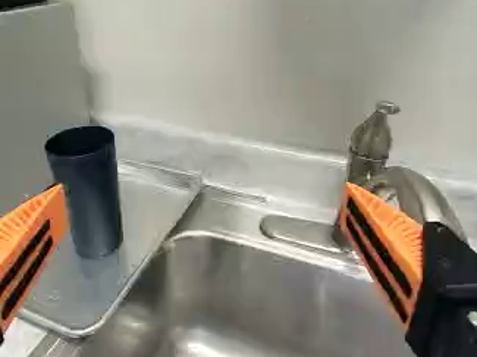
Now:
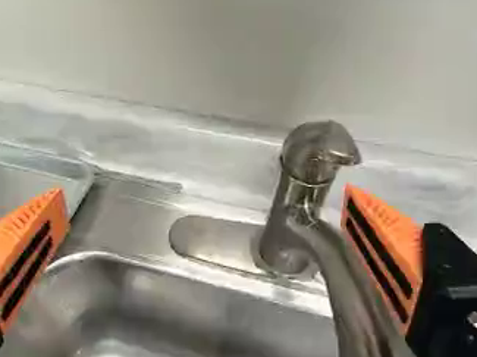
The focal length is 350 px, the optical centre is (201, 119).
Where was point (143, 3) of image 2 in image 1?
[256, 62]
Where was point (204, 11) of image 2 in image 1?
[296, 66]
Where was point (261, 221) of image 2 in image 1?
[329, 220]
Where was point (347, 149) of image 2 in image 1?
[394, 134]
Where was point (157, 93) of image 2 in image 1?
[255, 125]
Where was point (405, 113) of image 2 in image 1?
[437, 138]
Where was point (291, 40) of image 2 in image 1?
[352, 85]
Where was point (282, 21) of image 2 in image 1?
[346, 72]
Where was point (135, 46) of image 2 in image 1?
[246, 90]
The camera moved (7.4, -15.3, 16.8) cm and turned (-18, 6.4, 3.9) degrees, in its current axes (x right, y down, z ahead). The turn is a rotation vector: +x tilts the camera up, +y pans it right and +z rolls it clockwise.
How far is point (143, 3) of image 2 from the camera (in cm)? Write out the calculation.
Match in image 1: (256, 62)
Lens distortion: small
Without the rotation = (256, 62) rotated by (18, -6.4, -3.9) degrees = (212, -63)
Shift in x = 212 - 143 = 69 px
Pixels from centre = 212 - 201 = 11 px
Depth = (focal length * move right - pixels from centre * move ahead) / shift = (350 * 7.4 - 11 * 16.8) / 69 = (2590 - 184.8) / 69 = 2405.2 / 69 = 34.9 cm
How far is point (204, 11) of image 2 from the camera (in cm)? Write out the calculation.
Match in image 1: (296, 66)
Lens distortion: small
Without the rotation = (296, 66) rotated by (18, -6.4, -3.9) degrees = (255, -59)
Shift in y = -59 - 11 = -70 px
Pixels from centre = -59 - 119 = -178 px
Depth = (focal length * move down - pixels from centre * move ahead) / shift = (350 * (-15.3) - (-178) * 16.8) / (-70) = (-5355 - (-2990.4)) / (-70) = -2364.6 / (-70) = 33.8 cm
